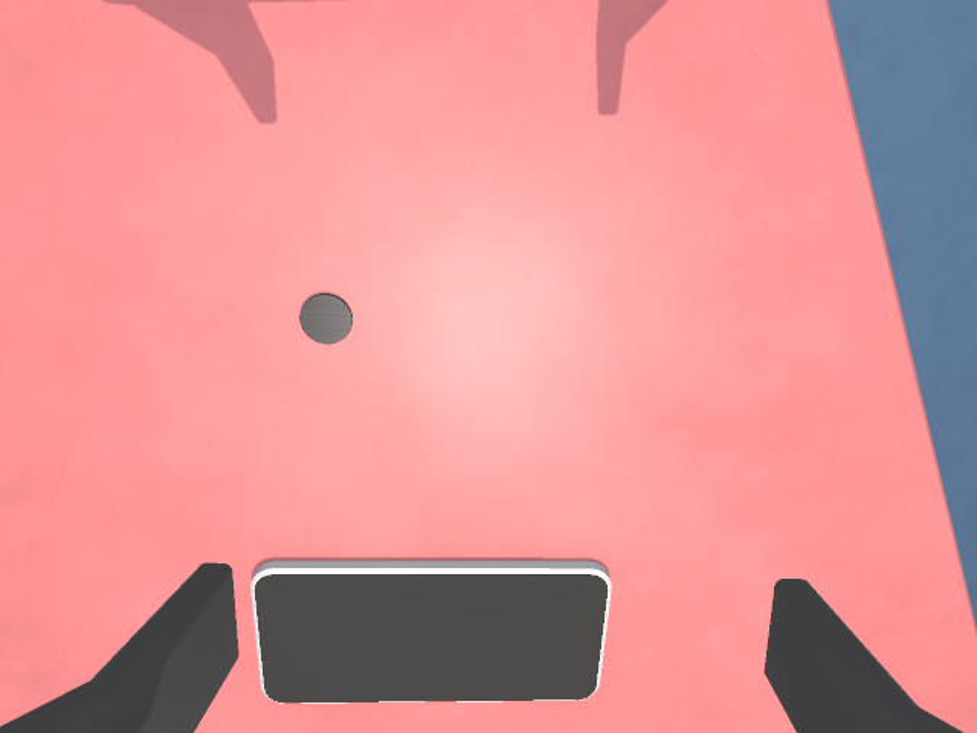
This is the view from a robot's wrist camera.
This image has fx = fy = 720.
Find the gripper-frame vertical offset from the pointing axis to the phone at (429,631). Report lengths in centimeters.
=> 12.9 centimetres down relative to the gripper axis.
left or right of the jaws: the coin at (325,318)
=> Looks like left.
How far past the fingertips, in the pointing direction, is the phone at (429,631)? Report lengths in centimeters.
=> Still 18.8 centimetres.
how much to nudge the hand left or right for the phone at (429,631)
Report lengths in centimeters.
=> My estimate is 3.4 centimetres left.
If the jaws kept going straight ahead, would they pass within 2.8 centimetres of point (588,437)?
=> No
Quick one: lateral offset from the jaws to point (672,179)? Report lengths in centimeters.
=> For point (672,179): 6.1 centimetres right.
